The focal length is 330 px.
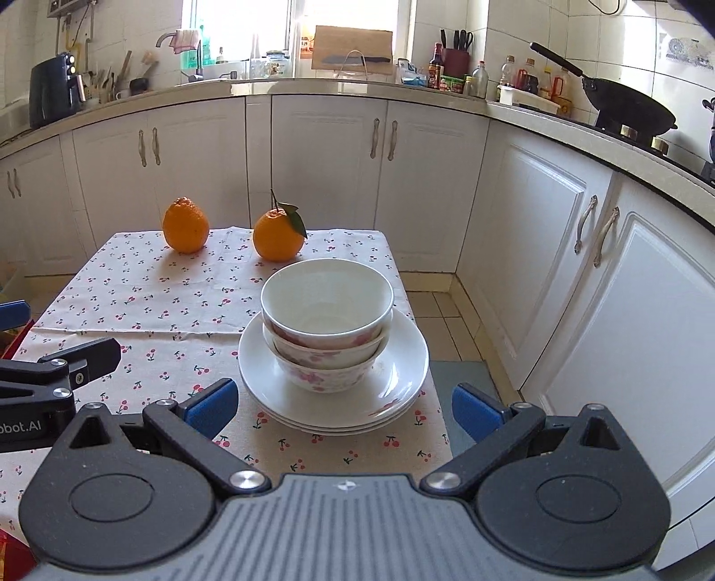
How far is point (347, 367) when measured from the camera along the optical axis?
0.25 m

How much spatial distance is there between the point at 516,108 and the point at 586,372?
0.73 metres

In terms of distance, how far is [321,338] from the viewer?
230mm

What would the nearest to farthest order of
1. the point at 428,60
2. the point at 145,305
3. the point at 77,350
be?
the point at 77,350, the point at 145,305, the point at 428,60

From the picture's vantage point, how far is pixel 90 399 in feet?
0.90

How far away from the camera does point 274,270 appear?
49.7 centimetres

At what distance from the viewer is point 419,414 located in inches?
12.21

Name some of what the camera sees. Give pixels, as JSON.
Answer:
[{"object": "bowls", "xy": [327, 326]}]

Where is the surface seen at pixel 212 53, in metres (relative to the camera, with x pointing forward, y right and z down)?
(1.147, -0.638, -1.209)

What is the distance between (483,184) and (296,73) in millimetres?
932

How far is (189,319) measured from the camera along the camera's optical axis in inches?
15.43

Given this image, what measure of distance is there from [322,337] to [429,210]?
3.569ft

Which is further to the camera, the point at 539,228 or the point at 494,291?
the point at 494,291

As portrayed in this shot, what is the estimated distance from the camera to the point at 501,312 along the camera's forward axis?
3.310ft

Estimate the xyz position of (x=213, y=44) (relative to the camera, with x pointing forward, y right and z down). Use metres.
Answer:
(1.117, -0.635, -1.252)

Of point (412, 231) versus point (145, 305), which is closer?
point (145, 305)

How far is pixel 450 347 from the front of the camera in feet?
3.86

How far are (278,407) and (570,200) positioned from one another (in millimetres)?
762
